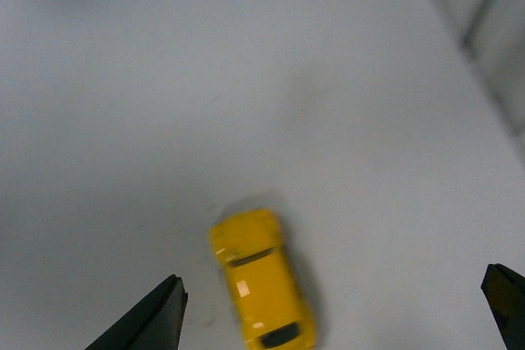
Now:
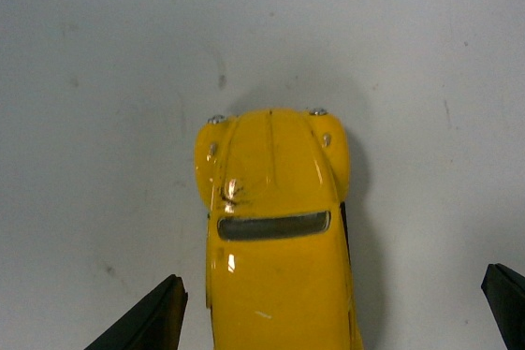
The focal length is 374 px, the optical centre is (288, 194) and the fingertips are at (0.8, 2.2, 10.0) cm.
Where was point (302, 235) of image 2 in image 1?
[264, 259]
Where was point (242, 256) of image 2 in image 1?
[241, 272]
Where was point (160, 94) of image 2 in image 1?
[182, 222]
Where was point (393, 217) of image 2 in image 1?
[309, 247]
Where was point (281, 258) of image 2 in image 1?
[258, 271]
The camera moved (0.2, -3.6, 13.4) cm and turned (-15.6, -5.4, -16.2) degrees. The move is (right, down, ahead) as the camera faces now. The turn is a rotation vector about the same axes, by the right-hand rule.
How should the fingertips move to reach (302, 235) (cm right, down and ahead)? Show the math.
Match in image 1: (264, 259)
Lens distortion: small
With the camera's turn undone = (264, 259) rotated by (15.6, 5.4, 16.2) degrees = (296, 153)
Disparity in y = 153 - 235 = -82 px
Pixels from centre = 153 - 194 = -41 px
Depth = (focal length × move down - pixels from centre × move ahead) / disparity = (374 × (-3.6) - (-41) × 13.4) / (-82) = (-1346.4 - (-549.4)) / (-82) = -797 / (-82) = 9.7 cm
Right of the camera = (x - centre x) × depth / focal length = (302 - 288) × 9.7 / 374 = 0.4 cm
Down from the camera = (y - centre y) × depth / focal length = (235 - 194) × 9.7 / 374 = 1.1 cm
Offset = (right, down, depth) - fingertips = (0.4, 1.1, 9.7) - (0.8, 2.2, 10.0) = (-0.4, -1.1, -0.3) cm
Is that point where the fingertips would close? maybe
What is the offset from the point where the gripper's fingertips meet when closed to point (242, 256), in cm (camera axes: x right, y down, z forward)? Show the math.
Match in image 1: (241, 272)
Lens distortion: small
With the camera's turn undone = (241, 272) rotated by (15.6, 5.4, 16.2) degrees = (271, 159)
Disparity in y = 159 - 256 = -97 px
Pixels from centre = 159 - 194 = -35 px
Depth = (focal length × move down - pixels from centre × move ahead) / disparity = (374 × (-3.6) - (-35) × 13.4) / (-97) = (-1346.4 - (-469)) / (-97) = -877.4 / (-97) = 9.0 cm
Right of the camera = (x - centre x) × depth / focal length = (242 - 288) × 9.0 / 374 = -1.1 cm
Down from the camera = (y - centre y) × depth / focal length = (256 - 194) × 9.0 / 374 = 1.5 cm
Offset = (right, down, depth) - fingertips = (-1.1, 1.5, 9.0) - (0.8, 2.2, 10.0) = (-1.9, -0.7, -1.0) cm
Is that point where the fingertips would close? maybe
